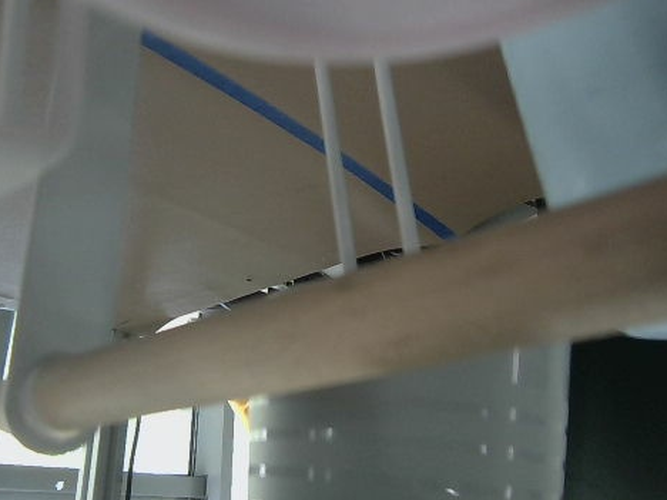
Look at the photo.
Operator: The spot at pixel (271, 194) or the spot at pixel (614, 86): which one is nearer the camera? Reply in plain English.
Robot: That would be the spot at pixel (614, 86).
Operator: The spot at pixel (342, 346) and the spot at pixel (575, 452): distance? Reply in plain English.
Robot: roughly 45.7 cm
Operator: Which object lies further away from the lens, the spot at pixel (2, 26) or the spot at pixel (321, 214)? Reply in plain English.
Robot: The spot at pixel (321, 214) lies farther out.
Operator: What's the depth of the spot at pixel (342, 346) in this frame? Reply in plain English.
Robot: Close to 7.7 cm.
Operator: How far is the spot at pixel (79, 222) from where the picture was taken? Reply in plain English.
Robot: I'd say 13.7 cm.
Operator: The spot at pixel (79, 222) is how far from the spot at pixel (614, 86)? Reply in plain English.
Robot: The distance is about 10.5 cm.
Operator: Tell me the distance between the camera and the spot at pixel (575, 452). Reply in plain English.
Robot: I'd say 47.8 cm.
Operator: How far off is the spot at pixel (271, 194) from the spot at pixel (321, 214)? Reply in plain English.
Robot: Straight line: 4.3 cm.
